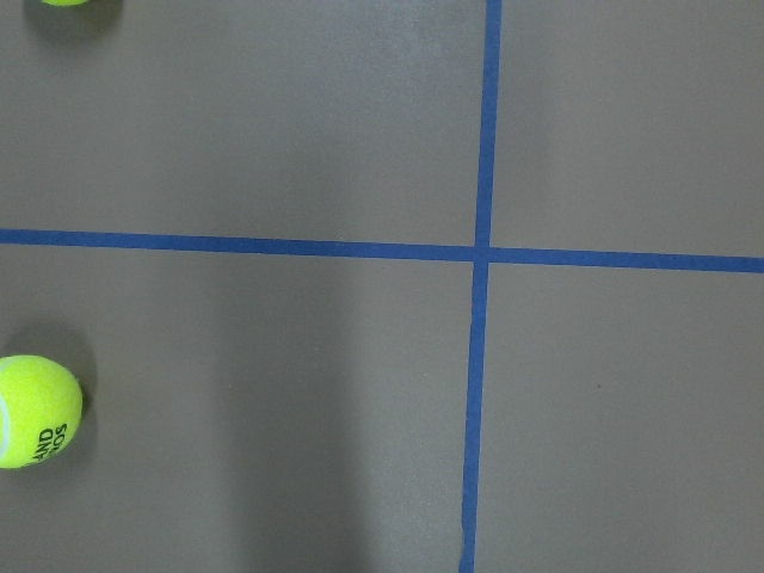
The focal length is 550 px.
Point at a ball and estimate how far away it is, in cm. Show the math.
Location: (41, 394)
Endpoints: (41, 357), (41, 461)
Size in pixels = 461 - 357 = 104 px
Physical size ≈ 6.2 cm
Distance from the camera = focal length · physical size / size in pixels = 550 · 6.2 / 104 = 32.8 cm
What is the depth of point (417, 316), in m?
0.368
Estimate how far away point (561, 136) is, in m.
0.361
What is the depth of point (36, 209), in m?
0.374
